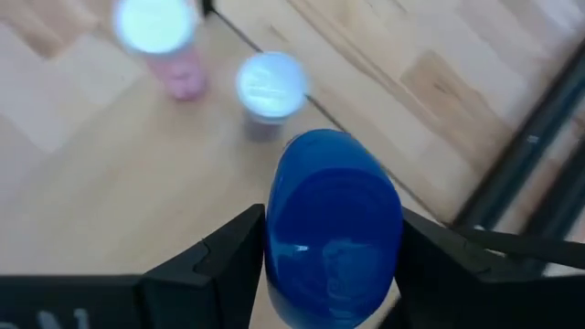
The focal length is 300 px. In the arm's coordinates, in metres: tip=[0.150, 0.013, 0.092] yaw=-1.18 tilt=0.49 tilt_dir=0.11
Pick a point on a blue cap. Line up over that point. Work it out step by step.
Blue cap: pixel (334, 216)
Spot straight below the gripper: (326, 216)
Error right in the picture ≈ -0.007 m, after correcting for the viewing angle (in raw pixels, the point is right of the landing spot)
Error up in the picture ≈ 0.002 m
Picture right, in the arm's axes = (cos(yaw), sin(yaw)) = (cos(-1.18), sin(-1.18)) = (0.381, -0.925)
Picture up, in the arm's axes = (-sin(yaw), cos(yaw)) = (0.925, 0.381)
Move = error right × picture right + error up × picture up = -0.007 × (0.381, -0.925) + 0.002 × (0.925, 0.381) = (-0.001, 0.007) m
Target = tip + move = (0.150, 0.013) + (-0.001, 0.007) = (0.149, 0.020) m
Length of the move = √((-0.001)² + 0.007²) = 0.007 m
Lined up before moving (within 0.02 m)? 0.007 < 0.02, so yes
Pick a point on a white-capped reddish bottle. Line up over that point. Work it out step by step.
White-capped reddish bottle: pixel (155, 23)
Spot straight below the gripper: (326, 216)
Error right in the picture ≈ -0.063 m
Error up in the picture ≈ 0.069 m
Picture right, in the arm's axes = (cos(yaw), sin(yaw)) = (cos(-1.18), sin(-1.18)) = (0.381, -0.925)
Picture up, in the arm's axes = (-sin(yaw), cos(yaw)) = (0.925, 0.381)
Move = error right × picture right + error up × picture up = -0.063 × (0.381, -0.925) + 0.069 × (0.925, 0.381) = (0.040, 0.085) m
Target = tip + move = (0.150, 0.013) + (0.040, 0.085) = (0.190, 0.098) m
Length of the move = √(0.040² + 0.085²) = 0.094 m
Lined up before moving (within 0.02 m)? 0.094 ≥ 0.02, so no
